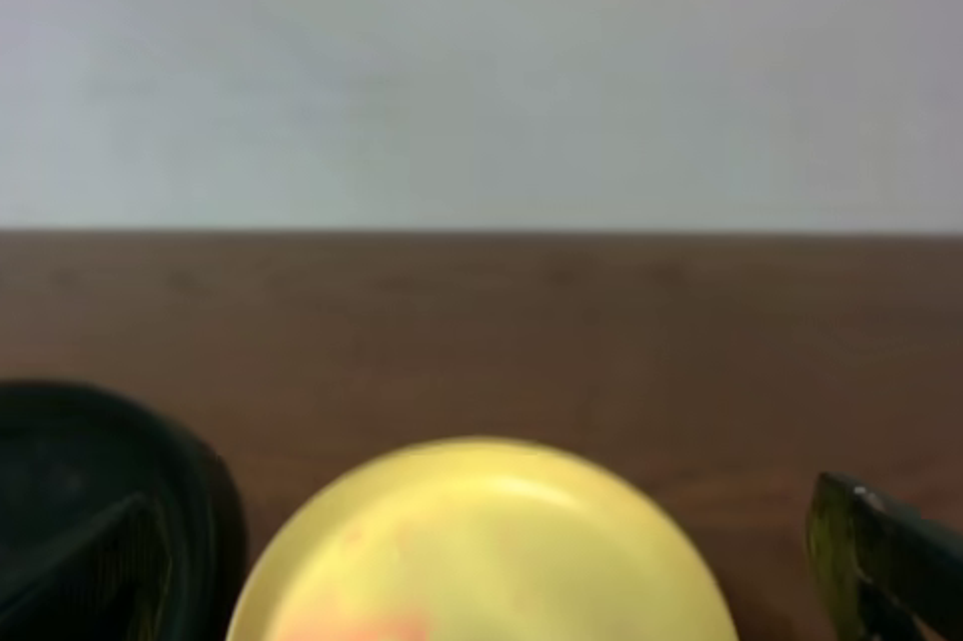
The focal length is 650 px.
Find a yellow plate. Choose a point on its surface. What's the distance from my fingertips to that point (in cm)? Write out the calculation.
Where the fingertips would meet: pixel (466, 539), depth ≈ 9.5 cm
Yellow plate: pixel (480, 552), depth ≈ 29.8 cm
Ahead = object depth - fingertip depth = 29.8 - 9.5 = 20.3 cm
Right of the fingertips ≈ 0.6 cm
Down from the fingertips ≈ 8.1 cm
Straight-line distance = sqrt(ahead^2 + right^2 + down^2) = sqrt(20.3^2 + 0.6^2 + 8.1^2) = 21.9 cm
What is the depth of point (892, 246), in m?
0.585
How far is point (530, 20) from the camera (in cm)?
53.7
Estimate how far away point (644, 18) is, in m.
0.528
